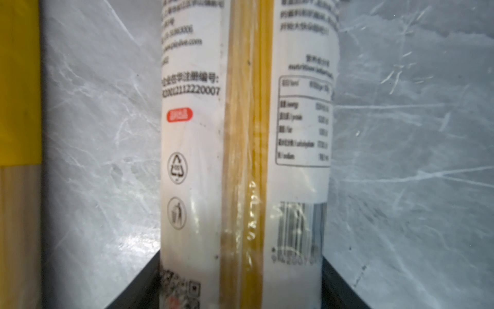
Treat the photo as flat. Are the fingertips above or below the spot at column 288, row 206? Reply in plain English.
In the photo, the fingertips are below the spot at column 288, row 206.
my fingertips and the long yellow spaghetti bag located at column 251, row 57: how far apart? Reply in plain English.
The distance from the fingertips to the long yellow spaghetti bag located at column 251, row 57 is 3 in.
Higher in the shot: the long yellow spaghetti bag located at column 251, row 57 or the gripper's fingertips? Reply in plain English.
The long yellow spaghetti bag located at column 251, row 57 is higher in the shot.
